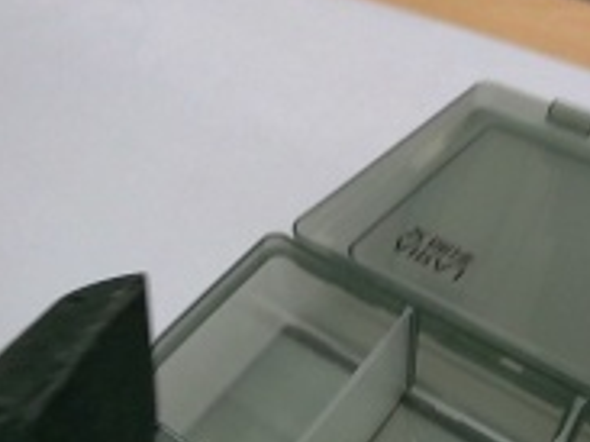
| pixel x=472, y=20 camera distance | 39 cm |
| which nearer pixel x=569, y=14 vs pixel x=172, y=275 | Pixel x=172, y=275 |
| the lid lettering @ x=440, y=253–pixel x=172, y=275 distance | 10 cm |
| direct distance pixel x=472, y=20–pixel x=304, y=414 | 27 cm |
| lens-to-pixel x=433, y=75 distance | 33 cm |
